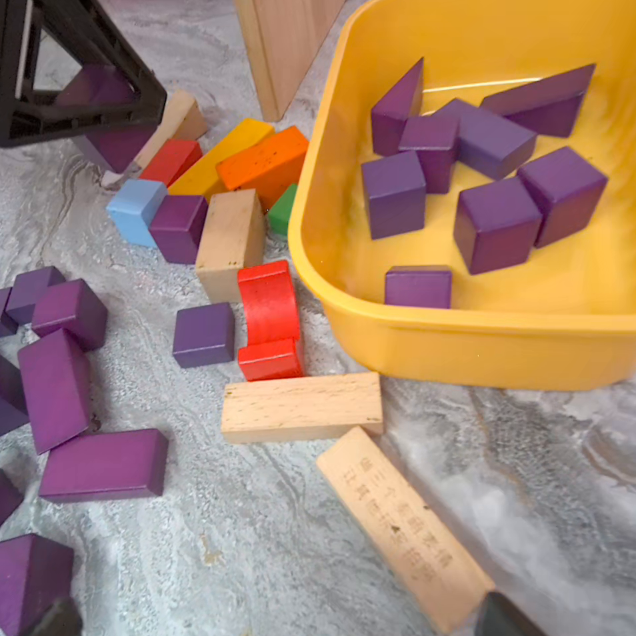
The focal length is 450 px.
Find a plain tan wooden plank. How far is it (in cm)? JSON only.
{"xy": [437, 571], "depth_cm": 16.2}
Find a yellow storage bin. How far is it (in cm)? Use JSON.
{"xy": [561, 321], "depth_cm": 14.4}
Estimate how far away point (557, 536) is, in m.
0.172
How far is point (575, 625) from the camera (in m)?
0.157
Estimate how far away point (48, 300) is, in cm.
26.6
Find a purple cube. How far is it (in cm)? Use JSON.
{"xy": [566, 185], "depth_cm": 21.3}
